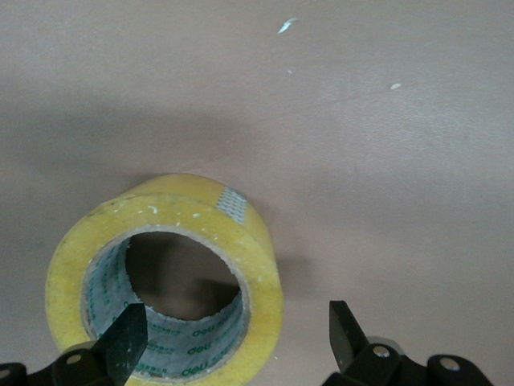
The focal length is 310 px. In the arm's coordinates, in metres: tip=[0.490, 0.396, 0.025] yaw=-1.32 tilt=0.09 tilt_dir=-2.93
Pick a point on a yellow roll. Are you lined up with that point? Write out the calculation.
Yellow roll: pixel (220, 349)
Where the gripper would land: (238, 307)
Offset right in the image ~ -0.009 m
Offset up in the image ~ -0.018 m
Image right, in the arm's axes = (cos(yaw), sin(yaw)) = (cos(-1.32), sin(-1.32)) = (0.248, -0.969)
Image up, in the arm's axes = (-sin(yaw), cos(yaw)) = (0.969, 0.248)
Move = offset right * image right + offset up * image up = -0.009 * (0.248, -0.969) + (-0.018) * (0.969, 0.248) = (-0.020, 0.004) m
Goal = tip + move = (0.490, 0.396) + (-0.020, 0.004) = (0.470, 0.400) m
Distance to move = sqrt((-0.020)**2 + 0.004**2) = 0.02040 m
Lined up (within 0.02 m)? 0.02040 >= 0.02, so no
